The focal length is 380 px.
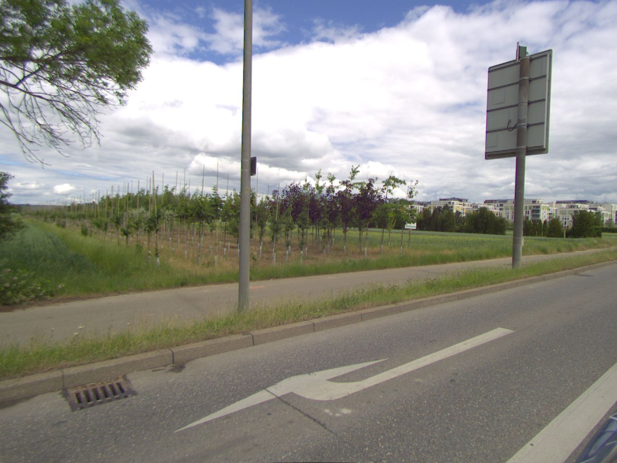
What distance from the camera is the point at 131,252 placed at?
1552 cm

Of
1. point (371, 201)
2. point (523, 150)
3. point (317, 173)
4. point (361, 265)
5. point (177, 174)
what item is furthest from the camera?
point (317, 173)

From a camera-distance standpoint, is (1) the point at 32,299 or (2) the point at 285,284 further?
(2) the point at 285,284

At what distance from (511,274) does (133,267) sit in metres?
12.6

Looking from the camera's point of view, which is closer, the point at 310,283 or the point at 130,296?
the point at 130,296

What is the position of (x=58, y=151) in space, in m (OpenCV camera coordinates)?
(-7.03, -2.17, 10.88)

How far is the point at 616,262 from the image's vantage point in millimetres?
16750

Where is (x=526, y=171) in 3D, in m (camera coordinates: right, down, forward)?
(7.77, -2.05, 13.46)

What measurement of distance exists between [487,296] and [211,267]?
28.4 ft

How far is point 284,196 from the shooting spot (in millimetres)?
31642

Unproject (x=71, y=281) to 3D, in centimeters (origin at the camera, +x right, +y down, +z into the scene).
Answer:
(-625, 125, 1020)

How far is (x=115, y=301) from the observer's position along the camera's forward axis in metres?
9.16

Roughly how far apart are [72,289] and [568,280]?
1363 centimetres

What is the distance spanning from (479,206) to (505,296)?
7154 centimetres

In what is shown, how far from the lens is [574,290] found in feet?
30.1

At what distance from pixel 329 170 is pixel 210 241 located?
45.1 feet

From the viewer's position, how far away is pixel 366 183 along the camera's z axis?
79.3 feet

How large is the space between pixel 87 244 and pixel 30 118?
9211 mm

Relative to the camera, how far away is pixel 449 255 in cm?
2237

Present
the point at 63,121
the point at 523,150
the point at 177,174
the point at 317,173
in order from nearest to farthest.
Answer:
the point at 63,121
the point at 523,150
the point at 177,174
the point at 317,173

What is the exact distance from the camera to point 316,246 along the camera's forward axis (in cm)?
3247

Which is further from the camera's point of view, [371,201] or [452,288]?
[371,201]

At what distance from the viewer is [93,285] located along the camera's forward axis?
1040 centimetres
